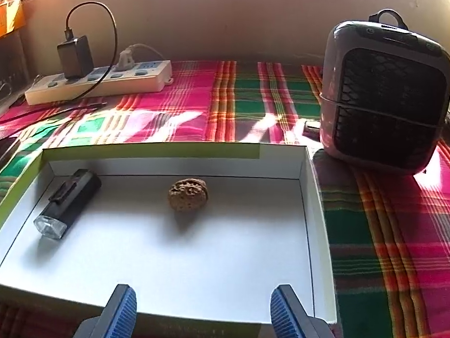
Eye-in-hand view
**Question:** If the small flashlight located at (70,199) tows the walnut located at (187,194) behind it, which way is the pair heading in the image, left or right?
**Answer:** left

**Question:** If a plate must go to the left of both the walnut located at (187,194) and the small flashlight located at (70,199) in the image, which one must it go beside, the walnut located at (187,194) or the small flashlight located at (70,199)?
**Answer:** the small flashlight

